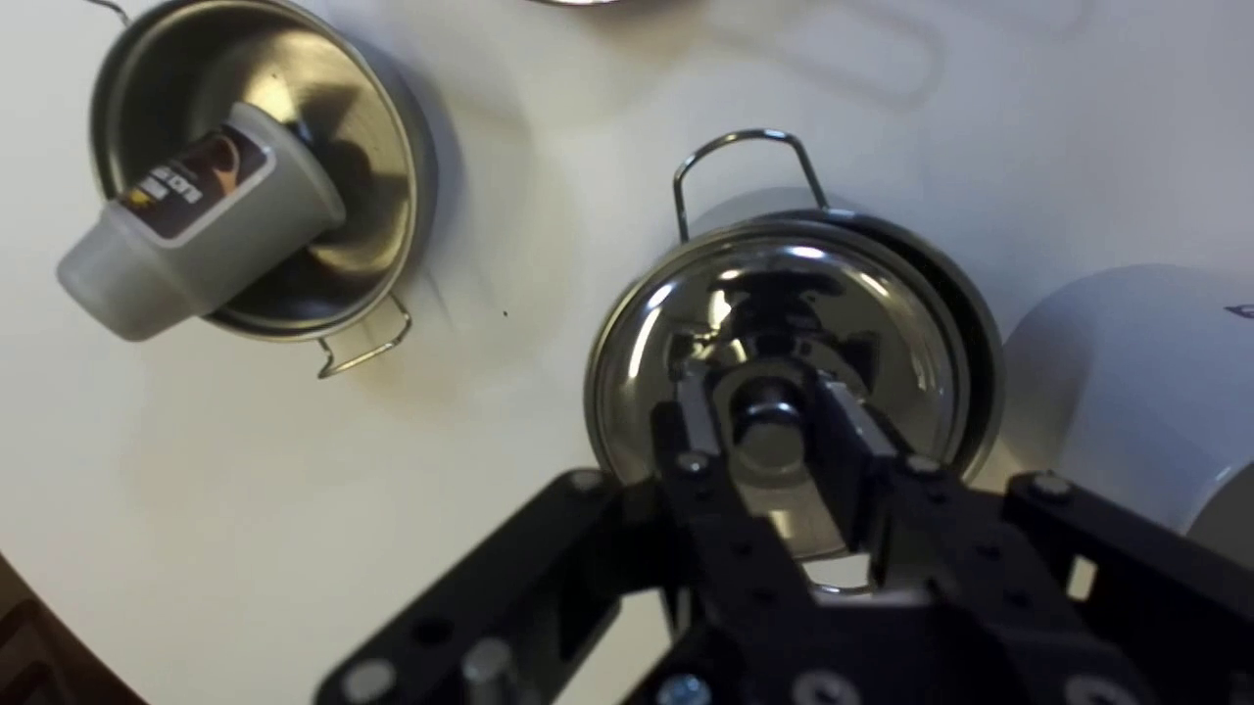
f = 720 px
**in the photo, does the pot at (984,367) have to go down or up to get to the grey container at (230,220)?**
up

**Toward the grey container at (230,220): must the lid shift left or right in the frame?**
left

**With respect to the lid at (785,304), what is the relative position of the pot at (984,367) along the camera's left/right, up/down and forward/back axes?**
right: 0.05 meters, down: 0.02 meters and forward: 0.00 meters

